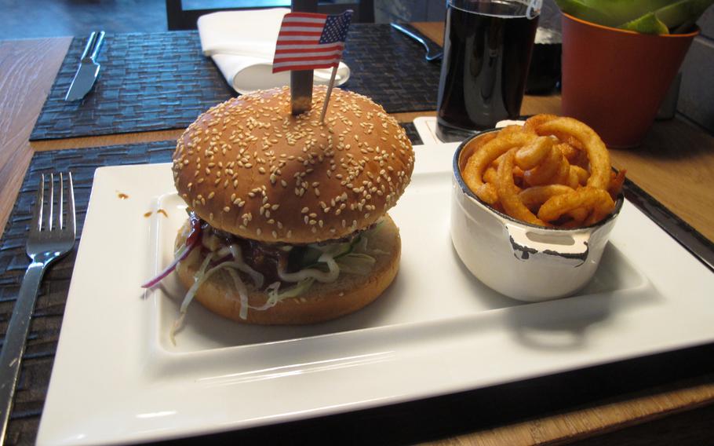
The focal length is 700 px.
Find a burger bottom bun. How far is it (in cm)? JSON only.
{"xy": [307, 301], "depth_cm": 37.6}
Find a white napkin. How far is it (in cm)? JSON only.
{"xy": [252, 49], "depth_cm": 66.3}
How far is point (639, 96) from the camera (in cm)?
54.9
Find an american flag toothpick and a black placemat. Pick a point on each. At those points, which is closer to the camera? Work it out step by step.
American flag toothpick: at (311, 44), depth ≈ 33.8 cm
Black placemat: at (196, 80), depth ≈ 65.1 cm
Depths: 33.8 < 65.1
Closer to the camera: american flag toothpick
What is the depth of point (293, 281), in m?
0.385
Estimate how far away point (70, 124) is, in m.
0.563
